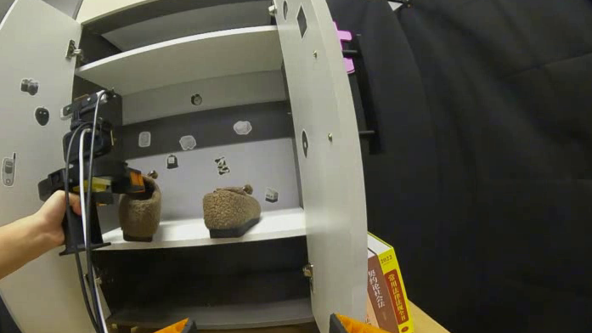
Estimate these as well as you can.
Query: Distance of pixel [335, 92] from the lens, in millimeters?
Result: Roughly 215 millimeters.
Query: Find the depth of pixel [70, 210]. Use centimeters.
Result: I'd estimate 25.6 centimeters.
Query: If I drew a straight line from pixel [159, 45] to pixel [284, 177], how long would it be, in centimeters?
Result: Roughly 50.8 centimeters in a straight line.
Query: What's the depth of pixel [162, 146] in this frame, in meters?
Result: I'd estimate 0.715 meters.
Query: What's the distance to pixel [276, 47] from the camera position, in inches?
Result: Roughly 23.3 inches from the viewpoint.
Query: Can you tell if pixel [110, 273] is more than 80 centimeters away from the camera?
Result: No.
